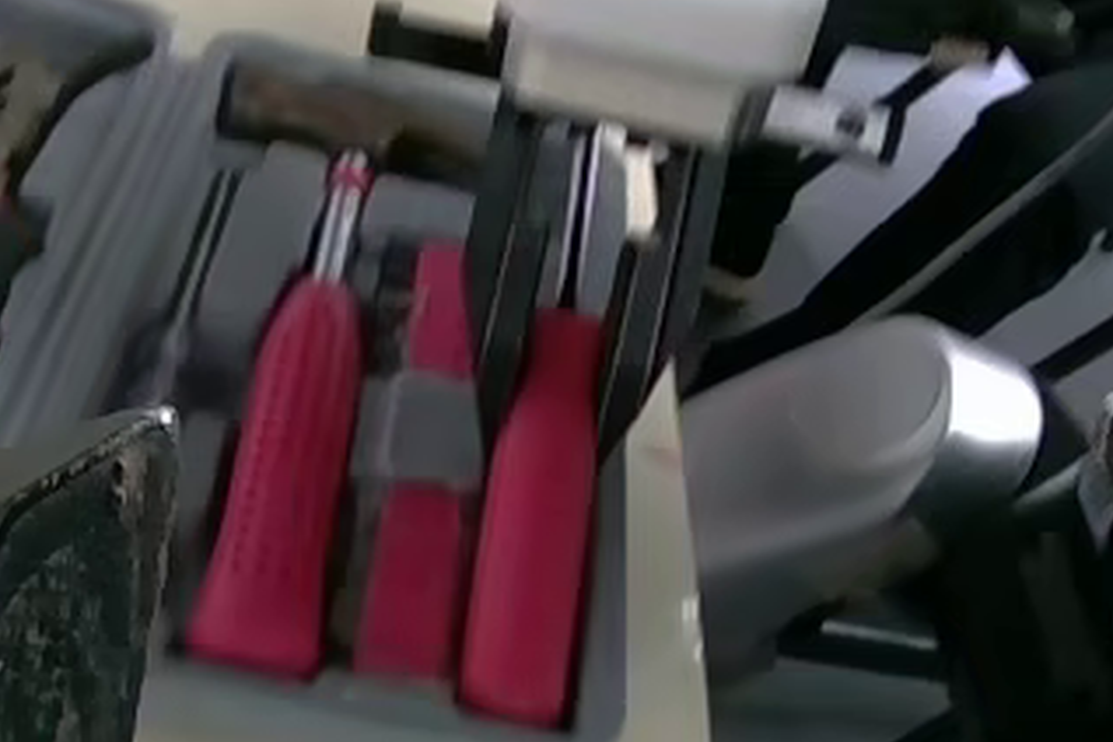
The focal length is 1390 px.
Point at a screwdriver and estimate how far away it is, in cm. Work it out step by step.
Location: (533, 544)
Edge pixels: (507, 421), (597, 433)
Apparent size = √((597 - 507)² + (433 - 421)²) = 91 px
Actual size ≈ 1.8 cm
Distance from the camera = focal length × actual size / apparent size = 1390 × 1.8 / 91 = 27.5 cm
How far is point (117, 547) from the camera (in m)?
0.09
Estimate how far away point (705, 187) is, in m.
0.26
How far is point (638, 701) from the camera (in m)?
0.28
